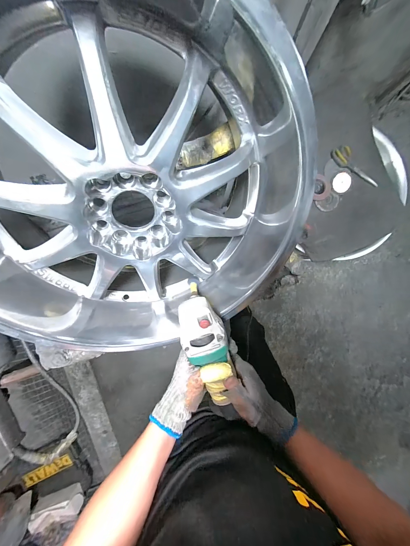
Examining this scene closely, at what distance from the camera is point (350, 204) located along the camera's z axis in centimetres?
76.9

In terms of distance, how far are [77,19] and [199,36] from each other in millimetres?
126

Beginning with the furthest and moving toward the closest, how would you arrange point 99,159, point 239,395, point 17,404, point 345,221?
1. point 17,404
2. point 345,221
3. point 239,395
4. point 99,159

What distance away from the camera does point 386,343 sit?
3.852 ft

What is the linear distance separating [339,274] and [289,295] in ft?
0.93

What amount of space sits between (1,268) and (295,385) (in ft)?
4.36

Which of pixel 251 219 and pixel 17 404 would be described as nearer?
pixel 251 219

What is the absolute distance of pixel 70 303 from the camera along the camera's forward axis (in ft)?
1.39

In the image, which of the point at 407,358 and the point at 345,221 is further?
the point at 407,358

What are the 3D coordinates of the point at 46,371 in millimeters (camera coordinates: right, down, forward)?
(-331, 205, 463)

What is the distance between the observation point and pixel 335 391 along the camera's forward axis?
1200 mm

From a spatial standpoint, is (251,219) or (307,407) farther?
(307,407)

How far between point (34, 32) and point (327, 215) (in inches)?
32.27

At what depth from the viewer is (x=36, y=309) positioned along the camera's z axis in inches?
14.33

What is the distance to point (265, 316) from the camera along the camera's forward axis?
119.8 centimetres

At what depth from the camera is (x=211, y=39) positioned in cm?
25.4

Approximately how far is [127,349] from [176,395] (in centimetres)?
13.0

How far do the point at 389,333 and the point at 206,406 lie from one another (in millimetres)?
1191

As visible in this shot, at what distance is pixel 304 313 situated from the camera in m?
1.19

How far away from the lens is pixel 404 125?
1112 millimetres

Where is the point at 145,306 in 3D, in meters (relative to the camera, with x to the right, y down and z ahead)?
(-0.129, 0.073, 0.477)

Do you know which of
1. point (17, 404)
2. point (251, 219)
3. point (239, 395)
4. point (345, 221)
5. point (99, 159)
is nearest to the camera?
point (99, 159)

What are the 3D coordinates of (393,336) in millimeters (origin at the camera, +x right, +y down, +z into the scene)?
(989, 335, 1166)
